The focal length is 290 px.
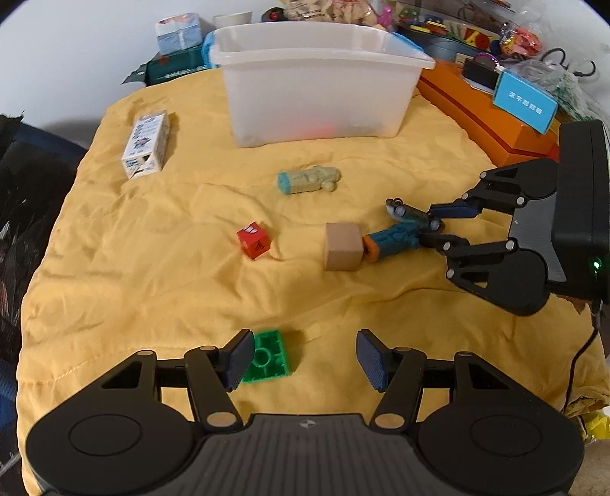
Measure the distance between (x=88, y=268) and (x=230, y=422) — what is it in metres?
0.255

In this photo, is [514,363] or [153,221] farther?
[153,221]

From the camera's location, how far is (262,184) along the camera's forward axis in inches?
11.34

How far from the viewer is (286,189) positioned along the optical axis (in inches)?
10.82

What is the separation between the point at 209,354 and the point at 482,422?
9.1 cm

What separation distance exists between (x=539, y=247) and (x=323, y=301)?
0.169m

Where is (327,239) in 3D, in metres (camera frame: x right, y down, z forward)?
(0.018, -0.025, 0.225)

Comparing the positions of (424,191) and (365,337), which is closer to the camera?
(365,337)

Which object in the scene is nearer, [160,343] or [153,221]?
[160,343]

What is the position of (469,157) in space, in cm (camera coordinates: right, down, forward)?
(24.2, -16.6, 34.3)

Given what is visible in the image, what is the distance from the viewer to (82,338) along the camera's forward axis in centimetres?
17.2

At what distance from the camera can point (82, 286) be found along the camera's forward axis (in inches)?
7.97

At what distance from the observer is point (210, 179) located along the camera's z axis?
287 millimetres

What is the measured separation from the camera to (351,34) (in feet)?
1.099

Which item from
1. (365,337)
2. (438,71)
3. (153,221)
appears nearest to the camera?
(365,337)

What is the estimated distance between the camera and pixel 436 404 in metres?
0.167

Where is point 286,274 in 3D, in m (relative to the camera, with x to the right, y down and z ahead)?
(-0.016, 0.003, 0.236)

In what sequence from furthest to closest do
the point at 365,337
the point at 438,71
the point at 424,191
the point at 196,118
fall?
the point at 438,71, the point at 196,118, the point at 424,191, the point at 365,337

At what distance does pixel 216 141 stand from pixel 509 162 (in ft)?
1.457

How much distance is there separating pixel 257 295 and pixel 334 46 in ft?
1.351

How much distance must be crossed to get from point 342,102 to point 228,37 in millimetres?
208

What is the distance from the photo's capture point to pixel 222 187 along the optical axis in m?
0.278

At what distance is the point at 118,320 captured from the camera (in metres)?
0.191
